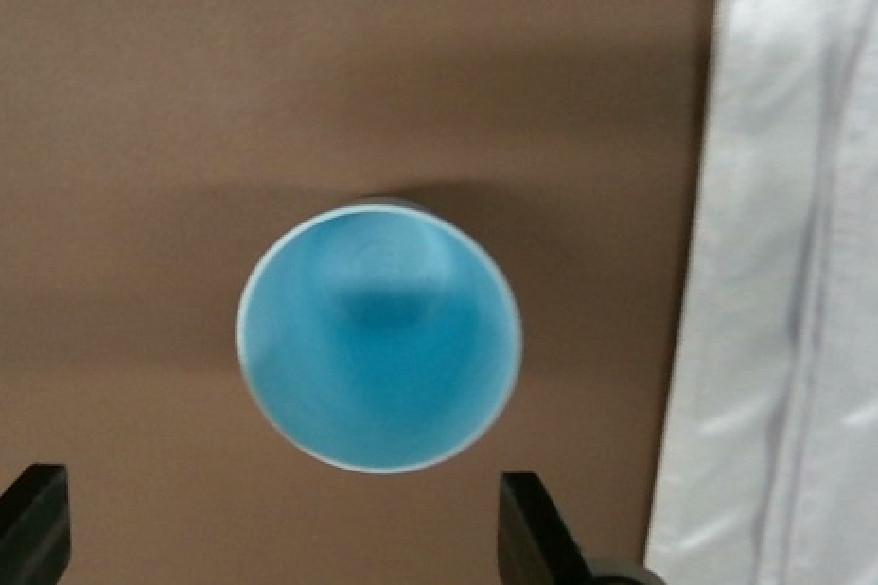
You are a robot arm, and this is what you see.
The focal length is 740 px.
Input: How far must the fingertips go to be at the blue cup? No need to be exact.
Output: The distance separating the blue cup from the fingertips is 5 inches.
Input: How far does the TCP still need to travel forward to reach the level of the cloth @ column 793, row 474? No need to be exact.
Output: The cloth lies ahead of the gripper tips, along the gripper axis, by 4 inches.
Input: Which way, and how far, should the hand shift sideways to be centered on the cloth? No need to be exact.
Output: Compared with the fingertips, the cloth sits off to the side by 7 inches right.
